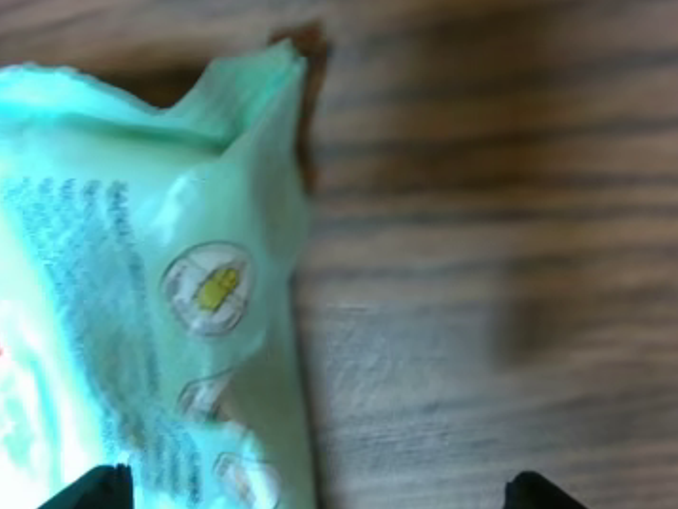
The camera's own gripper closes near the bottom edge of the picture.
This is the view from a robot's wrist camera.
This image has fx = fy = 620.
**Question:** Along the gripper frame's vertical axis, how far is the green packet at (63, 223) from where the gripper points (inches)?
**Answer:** Up by 1.6 inches.

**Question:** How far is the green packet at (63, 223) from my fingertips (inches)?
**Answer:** 2.3 inches.

